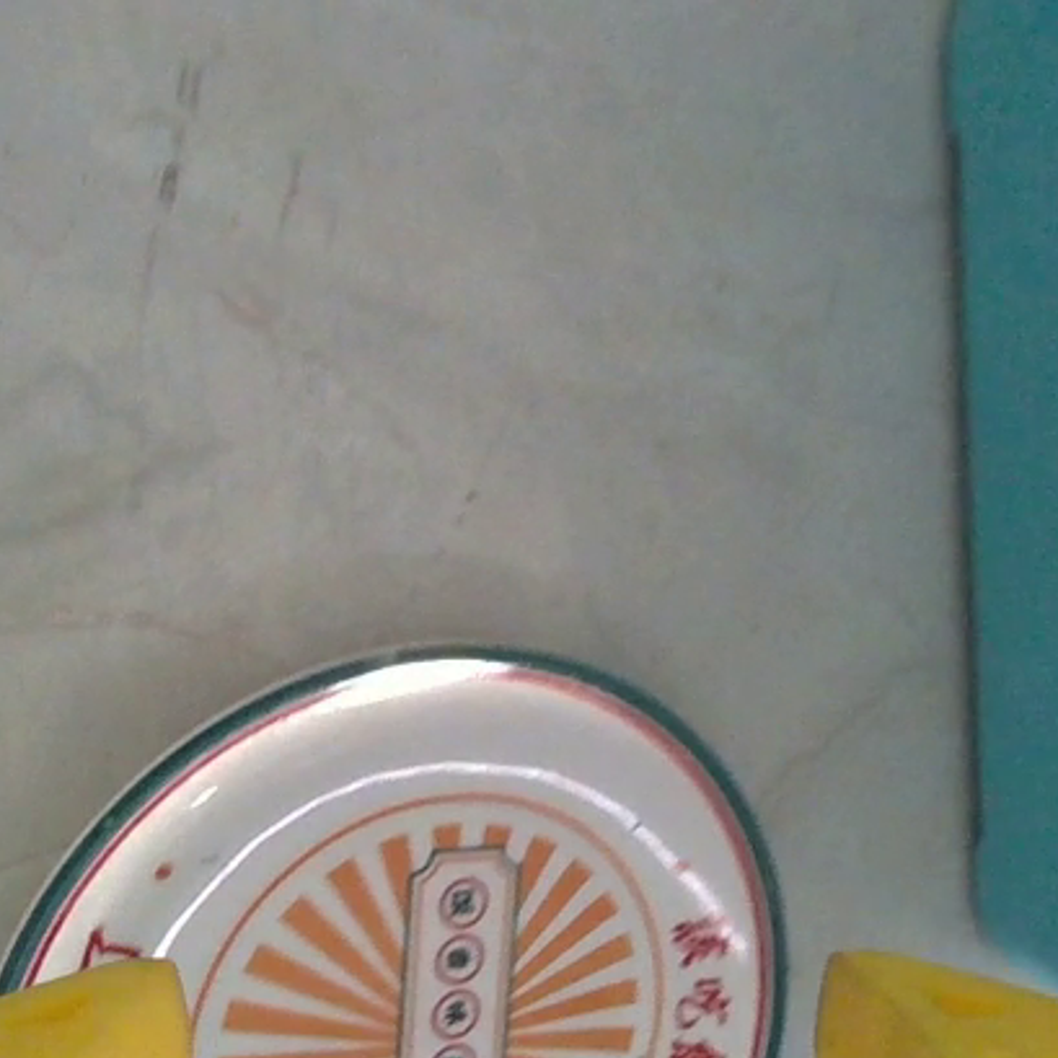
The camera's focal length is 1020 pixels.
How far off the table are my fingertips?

123 mm.

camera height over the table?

203 mm.

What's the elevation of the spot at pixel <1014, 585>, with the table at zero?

21 mm.

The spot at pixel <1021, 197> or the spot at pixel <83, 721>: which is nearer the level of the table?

The spot at pixel <83, 721>.

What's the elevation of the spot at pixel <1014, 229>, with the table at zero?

24 mm.

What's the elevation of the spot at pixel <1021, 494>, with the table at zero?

24 mm.

